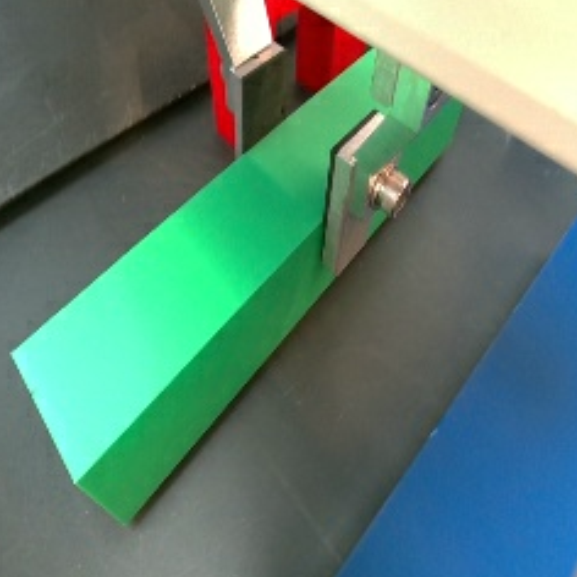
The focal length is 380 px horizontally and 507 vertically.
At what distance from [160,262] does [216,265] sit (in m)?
0.017

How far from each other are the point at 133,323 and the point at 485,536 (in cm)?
9.9

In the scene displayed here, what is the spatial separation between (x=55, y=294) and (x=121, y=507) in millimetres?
89

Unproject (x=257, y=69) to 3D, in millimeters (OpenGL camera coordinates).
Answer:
(-10, 55, -128)

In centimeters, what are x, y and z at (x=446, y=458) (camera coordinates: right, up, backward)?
(4.1, -3.3, -10.1)

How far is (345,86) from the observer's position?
6.26 inches

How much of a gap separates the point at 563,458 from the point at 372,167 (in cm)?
7.6

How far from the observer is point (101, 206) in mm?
189

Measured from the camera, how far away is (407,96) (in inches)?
3.99

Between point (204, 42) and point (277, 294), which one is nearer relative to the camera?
point (277, 294)

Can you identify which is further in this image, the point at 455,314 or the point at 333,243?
the point at 455,314

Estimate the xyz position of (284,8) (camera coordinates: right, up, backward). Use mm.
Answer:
(-2, 98, -177)

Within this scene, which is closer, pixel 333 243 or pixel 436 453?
pixel 436 453

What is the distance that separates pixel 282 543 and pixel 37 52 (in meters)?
0.198

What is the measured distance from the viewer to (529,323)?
0.121 meters

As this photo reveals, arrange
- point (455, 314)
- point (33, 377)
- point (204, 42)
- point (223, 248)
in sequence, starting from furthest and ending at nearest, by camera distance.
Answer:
point (204, 42) → point (455, 314) → point (223, 248) → point (33, 377)

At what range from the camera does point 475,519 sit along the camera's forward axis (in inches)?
3.72

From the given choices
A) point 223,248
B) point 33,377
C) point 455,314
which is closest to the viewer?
point 33,377

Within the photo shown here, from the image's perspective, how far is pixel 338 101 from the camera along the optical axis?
154mm

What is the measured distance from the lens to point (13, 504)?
4.93 inches

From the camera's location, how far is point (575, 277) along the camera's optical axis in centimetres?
13.0

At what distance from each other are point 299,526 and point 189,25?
0.208 metres

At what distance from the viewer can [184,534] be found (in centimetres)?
12.3
